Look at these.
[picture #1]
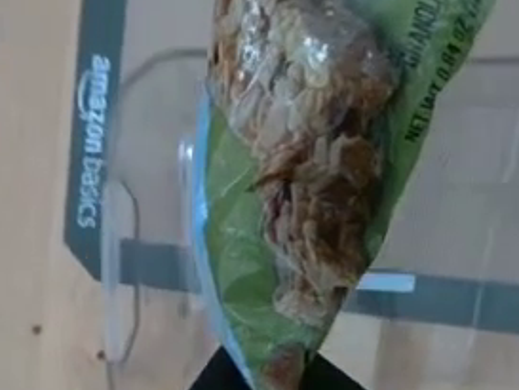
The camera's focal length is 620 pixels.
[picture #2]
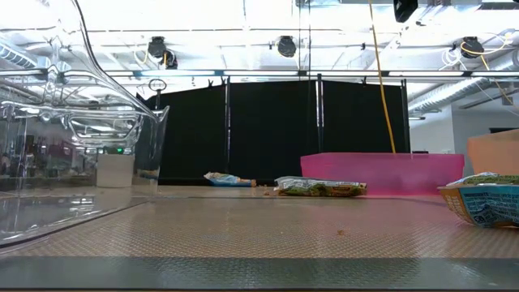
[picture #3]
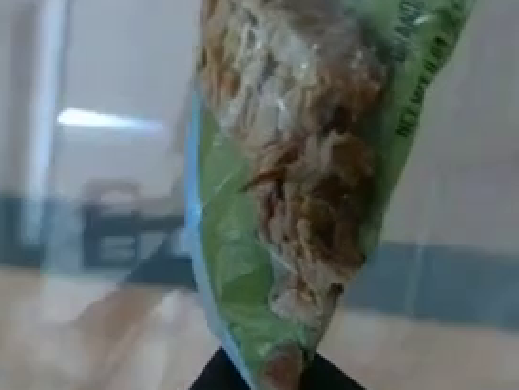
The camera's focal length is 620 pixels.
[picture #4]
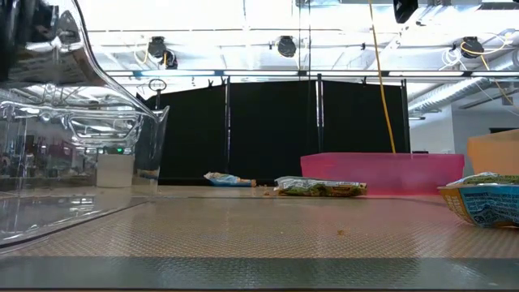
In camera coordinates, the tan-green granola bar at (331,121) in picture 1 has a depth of 8.2cm.
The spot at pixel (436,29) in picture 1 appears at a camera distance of 8.4cm.
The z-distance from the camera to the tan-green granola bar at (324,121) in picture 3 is 8.0cm.
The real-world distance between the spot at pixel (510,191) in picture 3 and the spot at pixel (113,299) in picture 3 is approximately 13.8cm.
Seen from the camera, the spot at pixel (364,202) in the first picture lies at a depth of 8.2cm.
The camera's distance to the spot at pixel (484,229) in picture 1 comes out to 33.6cm.
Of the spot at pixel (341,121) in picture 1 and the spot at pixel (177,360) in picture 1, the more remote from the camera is the spot at pixel (177,360) in picture 1.
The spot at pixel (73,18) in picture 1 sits 33.0cm from the camera.
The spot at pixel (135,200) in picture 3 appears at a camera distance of 20.4cm.
